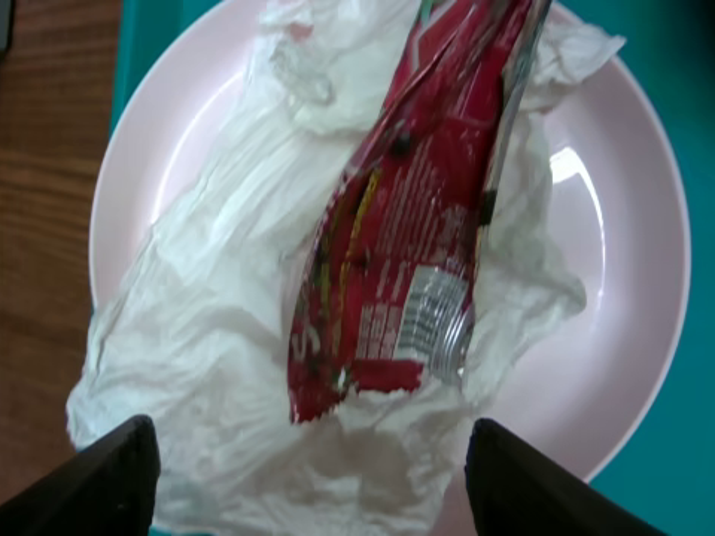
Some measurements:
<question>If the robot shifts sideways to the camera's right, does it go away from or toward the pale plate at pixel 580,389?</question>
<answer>Toward</answer>
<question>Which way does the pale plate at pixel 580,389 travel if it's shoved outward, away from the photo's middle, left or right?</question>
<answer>Right</answer>
